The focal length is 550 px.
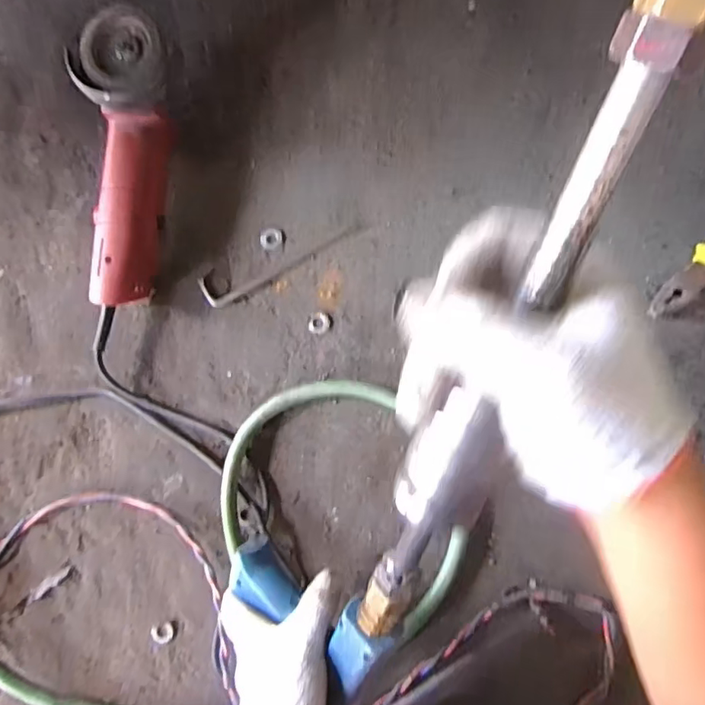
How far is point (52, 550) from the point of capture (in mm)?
586

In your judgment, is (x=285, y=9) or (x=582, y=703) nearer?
(x=582, y=703)

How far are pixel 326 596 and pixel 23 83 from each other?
64.1cm

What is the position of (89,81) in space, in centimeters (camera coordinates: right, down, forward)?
(-25.4, -26.2, 53.6)

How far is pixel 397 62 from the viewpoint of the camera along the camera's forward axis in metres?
0.608

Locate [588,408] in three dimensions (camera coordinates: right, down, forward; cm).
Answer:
(8.3, 2.0, 19.6)

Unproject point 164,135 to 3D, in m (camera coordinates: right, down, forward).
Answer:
(-0.189, -0.218, 0.557)

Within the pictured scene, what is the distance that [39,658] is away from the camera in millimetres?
587

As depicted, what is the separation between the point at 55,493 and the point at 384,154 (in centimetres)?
50.4

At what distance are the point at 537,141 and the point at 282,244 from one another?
294 mm

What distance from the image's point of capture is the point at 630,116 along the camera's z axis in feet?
0.568

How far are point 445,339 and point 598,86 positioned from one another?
0.512m

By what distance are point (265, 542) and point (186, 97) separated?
47.6 centimetres

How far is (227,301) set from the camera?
59.1cm

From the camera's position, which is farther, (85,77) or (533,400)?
(85,77)

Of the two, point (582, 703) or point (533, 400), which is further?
point (582, 703)

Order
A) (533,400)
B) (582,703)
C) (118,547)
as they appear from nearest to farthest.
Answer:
(533,400), (582,703), (118,547)

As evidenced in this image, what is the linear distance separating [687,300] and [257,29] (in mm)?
538

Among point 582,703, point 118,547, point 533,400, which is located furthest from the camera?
point 118,547

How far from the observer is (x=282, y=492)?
1.869 feet

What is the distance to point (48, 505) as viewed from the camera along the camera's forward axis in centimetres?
59.2

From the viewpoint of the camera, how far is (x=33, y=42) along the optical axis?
632 millimetres

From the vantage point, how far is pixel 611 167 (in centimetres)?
18.2
